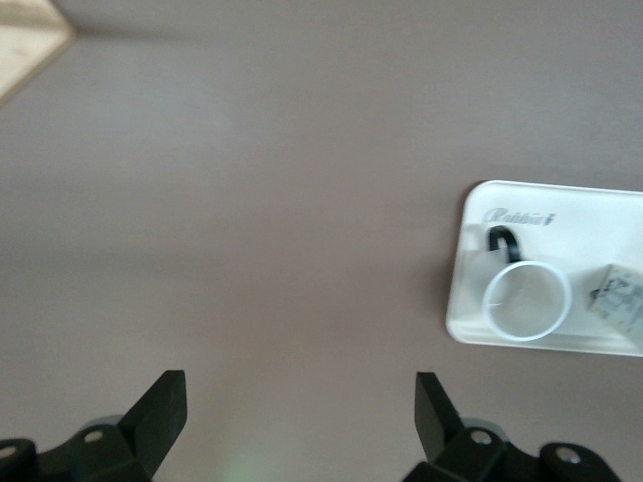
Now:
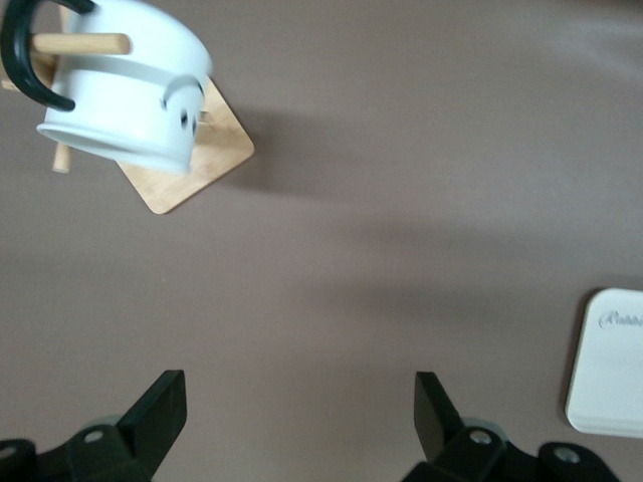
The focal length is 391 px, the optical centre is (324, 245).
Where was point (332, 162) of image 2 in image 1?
[158, 42]
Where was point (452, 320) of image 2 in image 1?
[313, 222]
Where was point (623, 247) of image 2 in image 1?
[512, 131]
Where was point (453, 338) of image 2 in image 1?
[316, 242]
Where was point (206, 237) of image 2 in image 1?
[36, 136]
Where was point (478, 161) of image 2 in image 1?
[328, 31]
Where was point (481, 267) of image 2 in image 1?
[341, 159]
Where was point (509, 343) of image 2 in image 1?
[381, 247]
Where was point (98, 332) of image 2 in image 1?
out of view
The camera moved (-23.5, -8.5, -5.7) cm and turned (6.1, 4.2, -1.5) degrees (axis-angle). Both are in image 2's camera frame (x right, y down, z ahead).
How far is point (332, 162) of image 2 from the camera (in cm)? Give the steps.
Match in image 1: (158, 42)
Lens distortion: small
Without the rotation = (158, 42) rotated by (-6.1, -4.2, 1.5) degrees = (137, 82)
Parallax in x = 137 − 332 = -195 px
Pixels from centre = 137 − 324 = -187 px
Depth = (focal length × move right − pixels from centre × move ahead) ÷ parallax = (391 × (-23.5) − (-187) × (-5.7)) ÷ (-195) = (-9188.5 − 1065.9) ÷ (-195) = -10254.4 ÷ (-195) = 52.6 cm
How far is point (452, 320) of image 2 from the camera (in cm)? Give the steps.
Match in image 1: (313, 222)
Lens distortion: small
Without the rotation = (313, 222) rotated by (-6.1, -4.2, 1.5) degrees = (284, 263)
Parallax in x = 284 − 452 = -168 px
Pixels from centre = 284 − 324 = -40 px
Depth = (focal length × move right − pixels from centre × move ahead) ÷ parallax = (391 × (-23.5) − (-40) × (-5.7)) ÷ (-168) = (-9188.5 − 228) ÷ (-168) = -9416.5 ÷ (-168) = 56.1 cm
